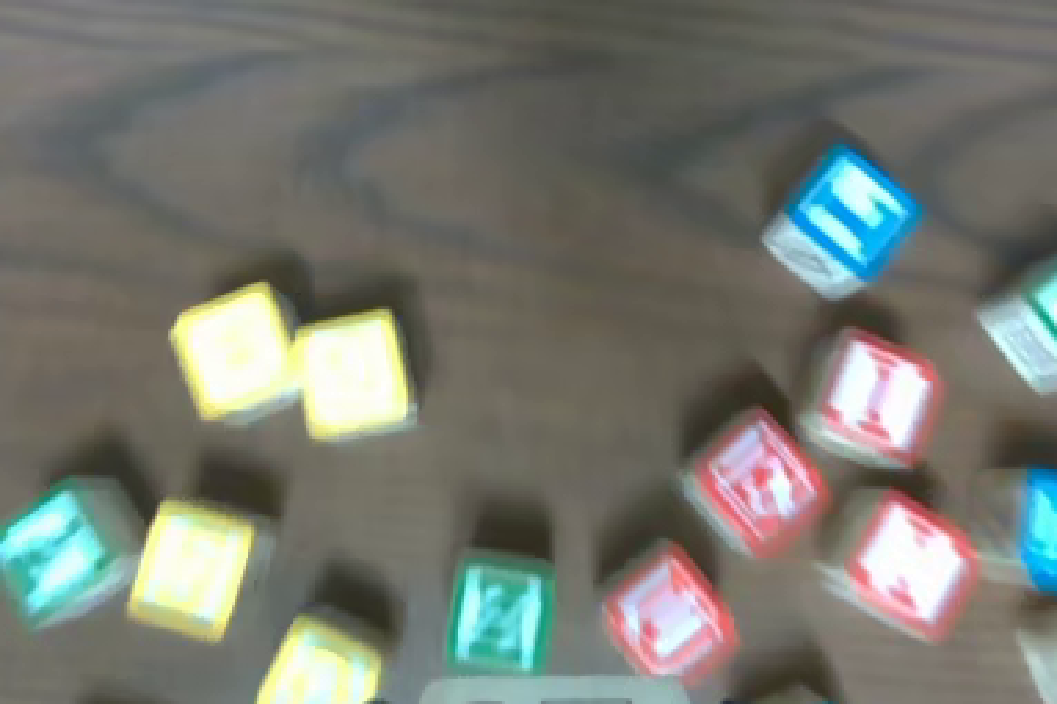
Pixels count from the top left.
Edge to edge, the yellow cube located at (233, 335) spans 3.3 centimeters.
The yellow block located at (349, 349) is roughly 3.2 centimeters across.
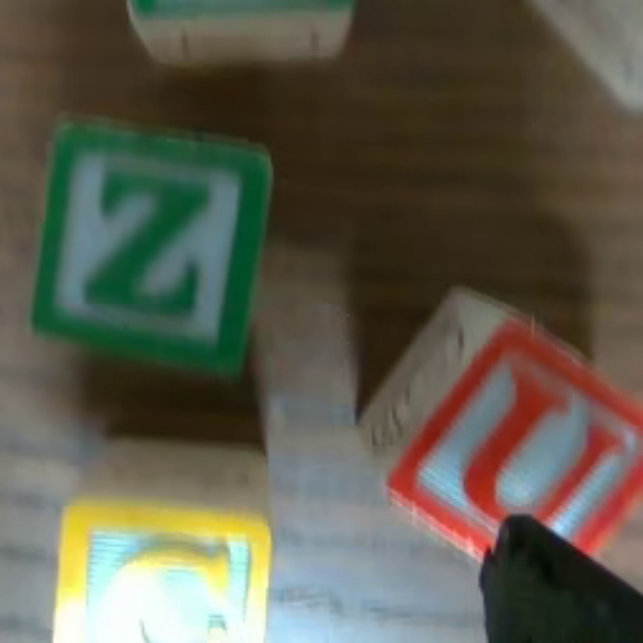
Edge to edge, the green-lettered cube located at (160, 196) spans 2.8 centimeters.
